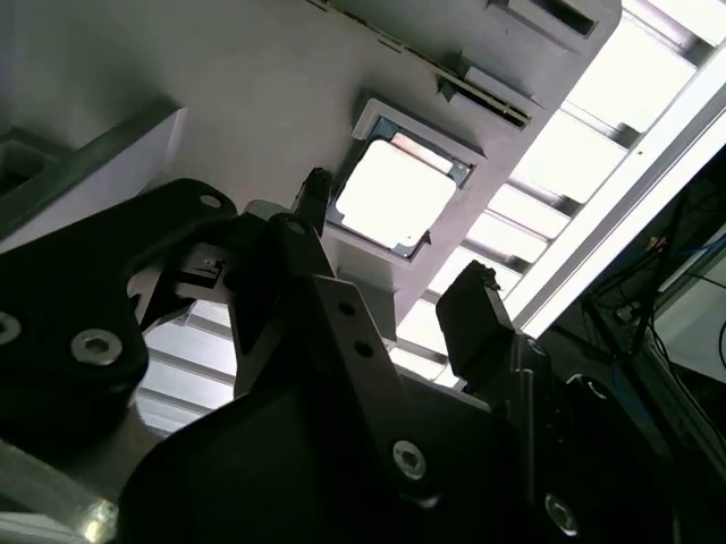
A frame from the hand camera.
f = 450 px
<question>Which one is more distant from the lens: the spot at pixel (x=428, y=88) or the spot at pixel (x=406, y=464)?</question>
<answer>the spot at pixel (x=428, y=88)</answer>
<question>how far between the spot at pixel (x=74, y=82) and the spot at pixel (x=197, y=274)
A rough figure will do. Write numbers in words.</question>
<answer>fifteen centimetres</answer>
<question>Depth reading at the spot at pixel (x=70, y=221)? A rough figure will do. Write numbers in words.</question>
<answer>thirteen centimetres</answer>
